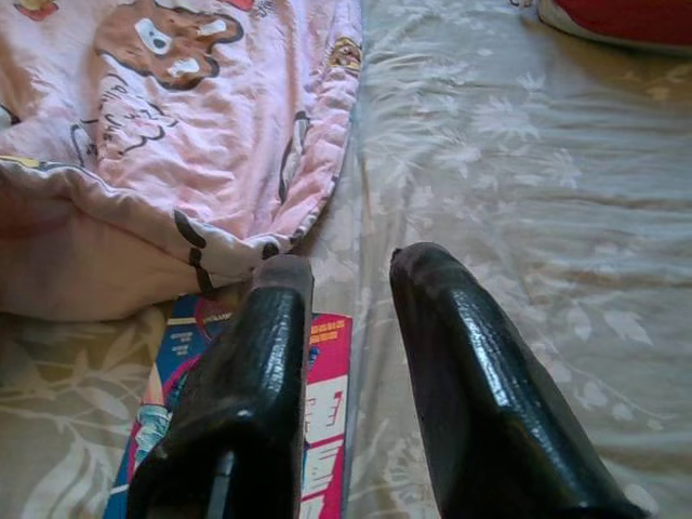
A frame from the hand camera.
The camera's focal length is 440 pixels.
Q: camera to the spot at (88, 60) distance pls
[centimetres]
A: 53.6
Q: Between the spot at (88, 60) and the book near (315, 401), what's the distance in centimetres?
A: 50.3
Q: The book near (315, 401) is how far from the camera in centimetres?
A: 32.8
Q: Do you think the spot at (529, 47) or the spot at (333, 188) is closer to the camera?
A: spot at (333, 188)
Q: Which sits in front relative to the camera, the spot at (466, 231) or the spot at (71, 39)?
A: spot at (466, 231)
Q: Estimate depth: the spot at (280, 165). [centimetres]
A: 45.4
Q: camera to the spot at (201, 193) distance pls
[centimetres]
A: 42.1
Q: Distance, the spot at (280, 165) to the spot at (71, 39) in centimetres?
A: 35.7
